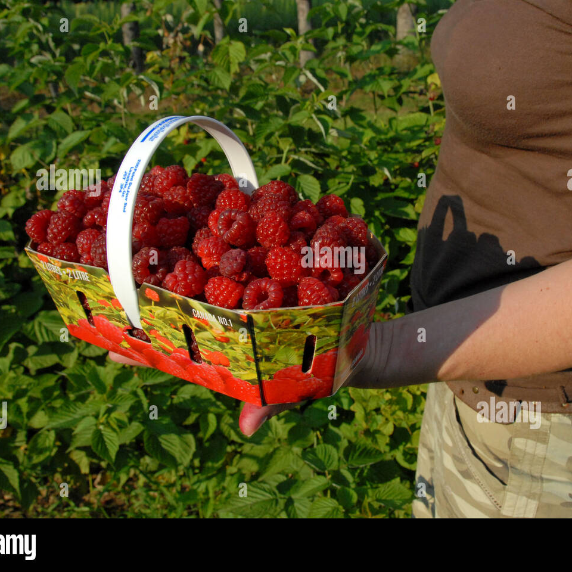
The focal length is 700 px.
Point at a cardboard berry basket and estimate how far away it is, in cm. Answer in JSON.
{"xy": [202, 326], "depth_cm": 43.5}
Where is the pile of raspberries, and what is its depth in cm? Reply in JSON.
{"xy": [217, 239], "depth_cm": 46.4}
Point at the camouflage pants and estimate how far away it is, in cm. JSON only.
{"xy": [542, 458], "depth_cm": 55.3}
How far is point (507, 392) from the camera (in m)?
0.557
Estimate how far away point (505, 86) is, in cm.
48.3
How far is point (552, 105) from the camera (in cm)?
46.7
